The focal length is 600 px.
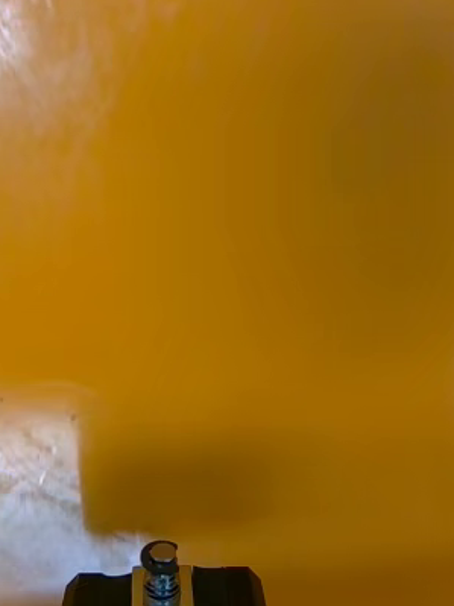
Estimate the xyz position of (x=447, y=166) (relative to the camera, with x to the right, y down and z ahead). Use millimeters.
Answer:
(32, -20, 92)

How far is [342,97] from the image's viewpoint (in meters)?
0.086

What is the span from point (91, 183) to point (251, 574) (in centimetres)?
7.1

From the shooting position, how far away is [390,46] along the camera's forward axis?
85 mm

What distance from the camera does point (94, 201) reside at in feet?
0.287

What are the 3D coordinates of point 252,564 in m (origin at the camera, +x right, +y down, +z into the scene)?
(0.005, 0.051, 0.117)

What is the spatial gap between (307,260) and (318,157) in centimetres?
1.6

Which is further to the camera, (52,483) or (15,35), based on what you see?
(52,483)

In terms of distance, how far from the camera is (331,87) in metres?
0.086

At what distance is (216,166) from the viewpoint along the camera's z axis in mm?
88

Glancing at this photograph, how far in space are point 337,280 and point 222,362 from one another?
0.075ft

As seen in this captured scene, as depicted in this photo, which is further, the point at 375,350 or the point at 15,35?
the point at 375,350

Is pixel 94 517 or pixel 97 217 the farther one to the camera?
pixel 94 517

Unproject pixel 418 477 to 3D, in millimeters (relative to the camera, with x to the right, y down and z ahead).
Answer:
(35, 32, 113)

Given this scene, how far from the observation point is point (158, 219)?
0.090 metres

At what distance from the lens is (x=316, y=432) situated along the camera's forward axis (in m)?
0.107

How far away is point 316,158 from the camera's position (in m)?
0.089

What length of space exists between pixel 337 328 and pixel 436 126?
0.034 m

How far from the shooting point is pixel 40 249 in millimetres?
89

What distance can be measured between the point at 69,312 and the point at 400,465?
0.065m
